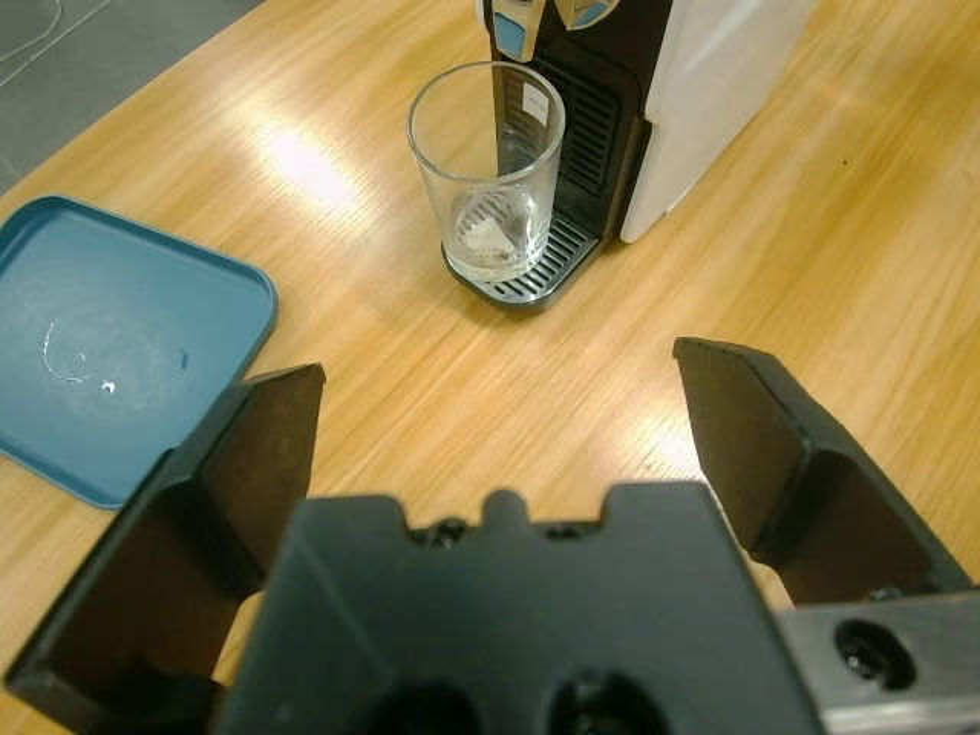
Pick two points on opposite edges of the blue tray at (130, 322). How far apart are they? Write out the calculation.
Actual size ≈ 17.8 cm
Opposite edges: (58, 484), (153, 230)
Size in pixels = √((153 - 58)² + (484 - 230)²) = 271 px
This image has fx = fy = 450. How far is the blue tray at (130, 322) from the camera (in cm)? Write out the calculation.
Depth = focal length · actual size / size in pixels = 450 · 17.8 / 271 = 29.6 cm
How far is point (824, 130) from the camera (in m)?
0.335
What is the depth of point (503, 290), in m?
0.274
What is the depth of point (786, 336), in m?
0.283
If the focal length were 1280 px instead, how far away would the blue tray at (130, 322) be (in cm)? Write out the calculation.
Depth = focal length · actual size / size in pixels = 1280 · 17.8 / 271 = 84.1 cm
